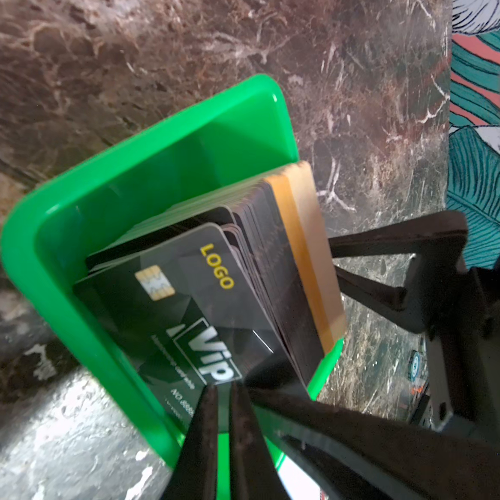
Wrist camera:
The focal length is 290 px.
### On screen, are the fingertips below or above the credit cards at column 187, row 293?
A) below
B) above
A)

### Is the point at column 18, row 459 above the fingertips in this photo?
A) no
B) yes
A)

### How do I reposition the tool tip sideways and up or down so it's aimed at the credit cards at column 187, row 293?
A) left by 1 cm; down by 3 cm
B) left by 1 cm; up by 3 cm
B)

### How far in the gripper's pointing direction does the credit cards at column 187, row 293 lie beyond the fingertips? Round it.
1 cm

